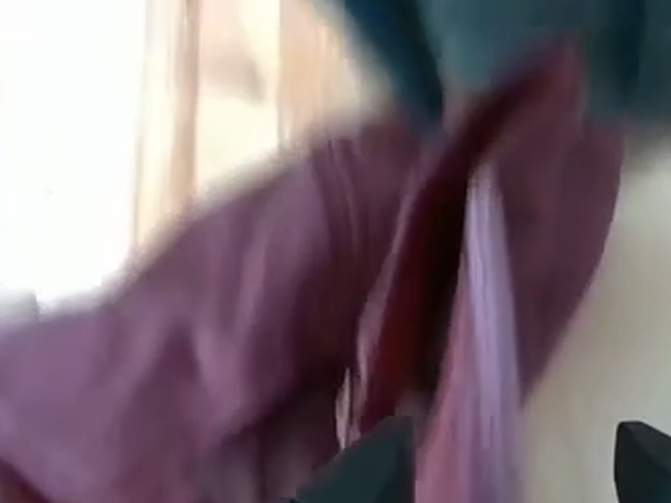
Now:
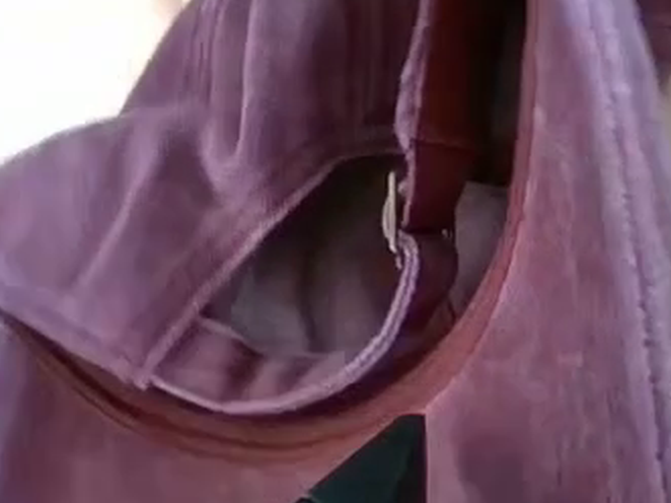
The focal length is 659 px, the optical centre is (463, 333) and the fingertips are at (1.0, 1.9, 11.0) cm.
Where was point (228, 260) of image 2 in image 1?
[206, 441]
